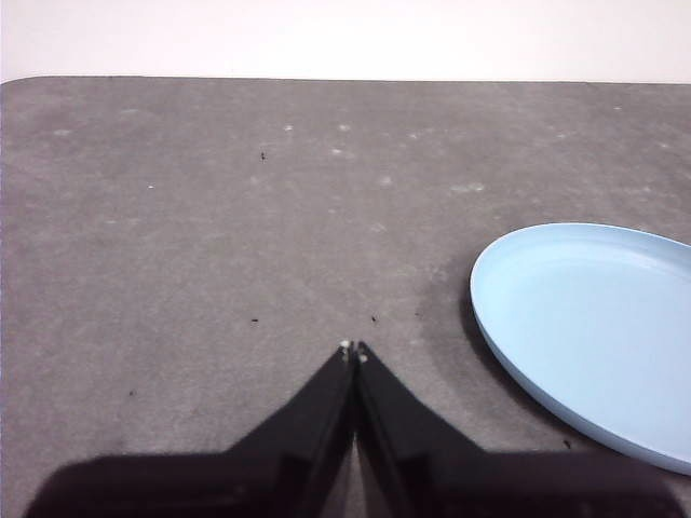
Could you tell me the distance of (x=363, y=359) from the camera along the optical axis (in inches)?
4.65

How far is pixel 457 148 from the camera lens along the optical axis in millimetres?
539

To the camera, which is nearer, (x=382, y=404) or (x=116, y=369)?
(x=382, y=404)

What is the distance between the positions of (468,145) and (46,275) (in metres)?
0.423

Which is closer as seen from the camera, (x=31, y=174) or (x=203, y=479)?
(x=203, y=479)

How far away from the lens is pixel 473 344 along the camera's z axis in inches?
11.50

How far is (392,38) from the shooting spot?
0.711 metres

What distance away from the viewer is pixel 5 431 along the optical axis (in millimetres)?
227

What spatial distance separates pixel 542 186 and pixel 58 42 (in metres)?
0.637

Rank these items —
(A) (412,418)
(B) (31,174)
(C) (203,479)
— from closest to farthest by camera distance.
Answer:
(C) (203,479), (A) (412,418), (B) (31,174)

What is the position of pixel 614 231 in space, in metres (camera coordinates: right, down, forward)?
(0.191, -0.021, 0.361)

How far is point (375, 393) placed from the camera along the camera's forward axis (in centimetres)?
10.0

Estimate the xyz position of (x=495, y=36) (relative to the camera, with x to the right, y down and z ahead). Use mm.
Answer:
(209, -331, 729)

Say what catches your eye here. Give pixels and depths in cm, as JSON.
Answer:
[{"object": "plate", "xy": [595, 323], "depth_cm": 30.7}]

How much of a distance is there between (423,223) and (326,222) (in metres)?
0.080

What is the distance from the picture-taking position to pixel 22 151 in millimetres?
466

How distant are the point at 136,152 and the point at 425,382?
1.213 ft

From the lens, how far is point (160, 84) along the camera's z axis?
65.5 cm
